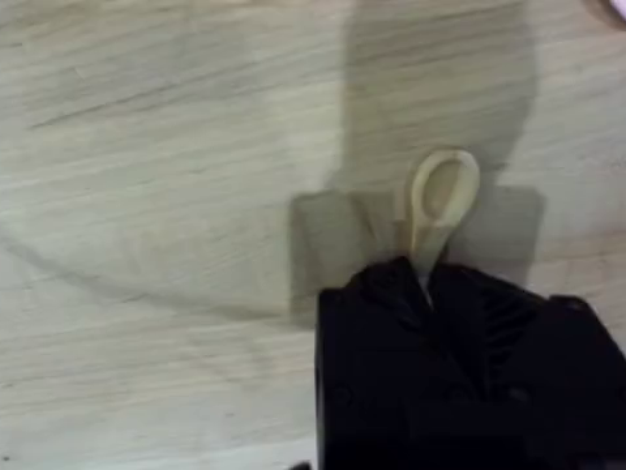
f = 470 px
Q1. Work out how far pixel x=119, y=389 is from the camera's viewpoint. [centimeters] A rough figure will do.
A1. 23 cm

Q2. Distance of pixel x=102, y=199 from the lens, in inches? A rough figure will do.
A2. 7 in

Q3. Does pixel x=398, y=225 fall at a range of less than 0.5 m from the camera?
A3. yes

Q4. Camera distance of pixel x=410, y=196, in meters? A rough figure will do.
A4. 0.19 m

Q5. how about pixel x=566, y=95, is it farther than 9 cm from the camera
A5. yes

